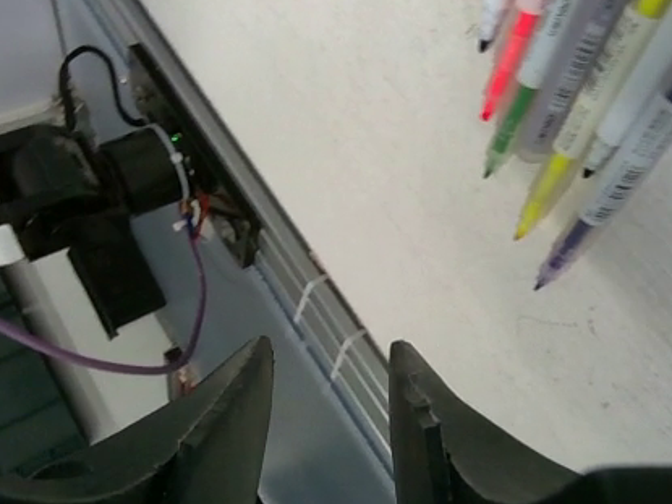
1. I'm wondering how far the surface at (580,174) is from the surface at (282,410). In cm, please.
47.1 centimeters.
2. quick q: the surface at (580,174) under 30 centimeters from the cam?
Yep.
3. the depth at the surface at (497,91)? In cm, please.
20.9 centimeters.
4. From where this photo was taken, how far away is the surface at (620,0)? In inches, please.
6.3 inches.
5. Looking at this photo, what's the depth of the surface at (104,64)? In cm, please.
63.3 centimeters.
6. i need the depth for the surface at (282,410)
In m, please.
0.617 meters.
